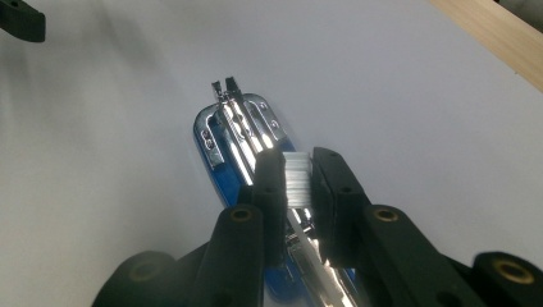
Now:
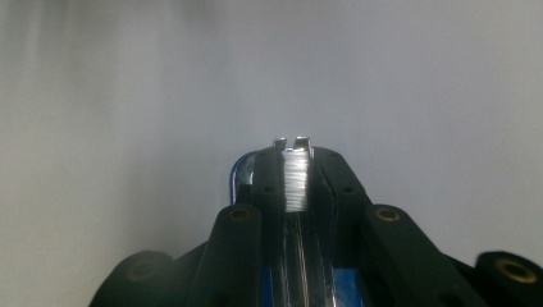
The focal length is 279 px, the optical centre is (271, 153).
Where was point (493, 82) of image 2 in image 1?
[347, 33]
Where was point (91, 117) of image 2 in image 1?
[74, 131]
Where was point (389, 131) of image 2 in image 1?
[292, 77]
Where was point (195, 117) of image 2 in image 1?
[155, 108]
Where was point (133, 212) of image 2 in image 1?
[129, 180]
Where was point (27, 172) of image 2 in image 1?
[32, 181]
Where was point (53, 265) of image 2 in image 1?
[75, 234]
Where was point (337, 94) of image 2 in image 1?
[251, 66]
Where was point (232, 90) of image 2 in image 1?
[177, 84]
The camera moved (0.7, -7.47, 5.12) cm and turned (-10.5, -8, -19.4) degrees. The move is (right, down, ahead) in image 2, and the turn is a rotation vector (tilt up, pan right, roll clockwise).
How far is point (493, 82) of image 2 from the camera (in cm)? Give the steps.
In image 1: (347, 33)
Lens distortion: small
Corrected for the turn = (347, 33) rotated by (10.5, 8, 19.4) degrees = (452, 3)
Shift in y = 3 − 82 = -79 px
Pixels from centre = 3 − 153 = -150 px
Depth = (focal length × move down − pixels from centre × move ahead) / shift = (279 × (-7.47) − (-150) × 5.12) / (-79) = (-2084.13 − (-768)) / (-79) = -1316.13 / (-79) = 16.7 cm
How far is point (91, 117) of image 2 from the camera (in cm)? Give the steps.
In image 1: (74, 131)
Lens distortion: small
Corrected for the turn = (74, 131) rotated by (10.5, 8, 19.4) degrees = (144, 26)
Shift in y = 26 − 117 = -91 px
Pixels from centre = 26 − 153 = -127 px
Depth = (focal length × move down − pixels from centre × move ahead) / shift = (279 × (-7.47) − (-127) × 5.12) / (-91) = (-2084.13 − (-650.24)) / (-91) = -1433.89 / (-91) = 15.8 cm
